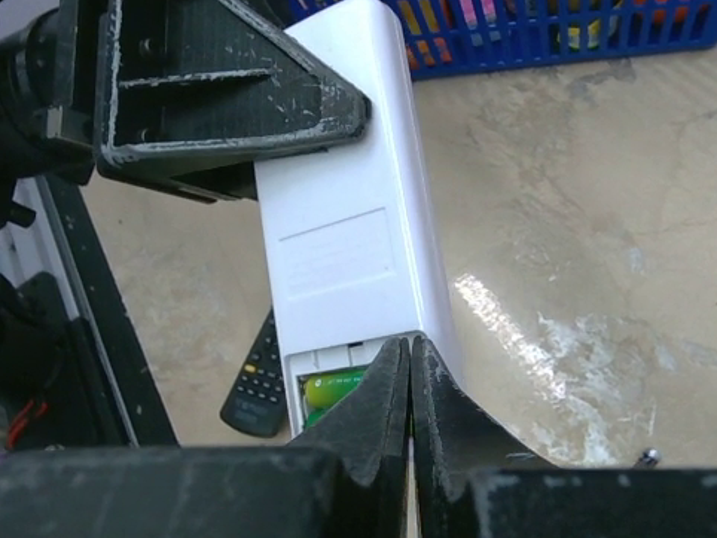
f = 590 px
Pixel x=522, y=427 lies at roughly 36.0 cm from the camera.
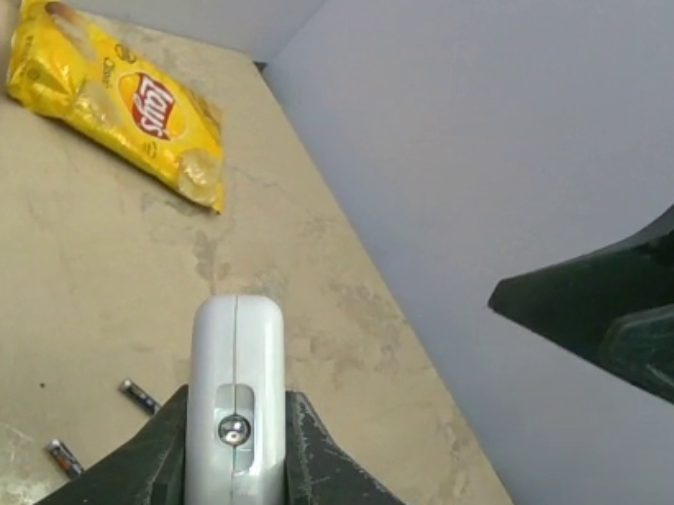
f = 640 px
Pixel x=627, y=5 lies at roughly 70.8 cm from the camera.
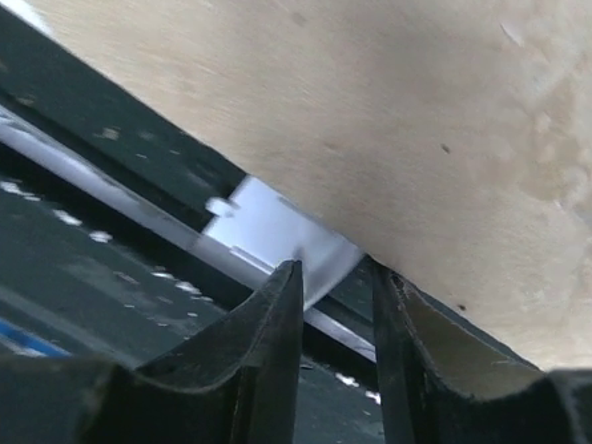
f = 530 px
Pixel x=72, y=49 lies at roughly 10.6 cm from the camera.
